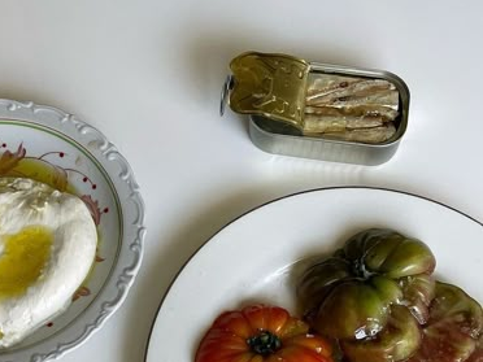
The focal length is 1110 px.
**the open tin lid broader than 9 cm**
no

**the green heirloom tomato slice near 371,295 broader than 4 cm**
yes

**Whats the length of the sardine tin**
approx. 12.5 cm

**Say the depth of the open tin lid.**
approx. 74.9 cm

**Compute the depth of the sliced heirloom tomato near 264,360 in camera coordinates.**
approx. 70.2 cm

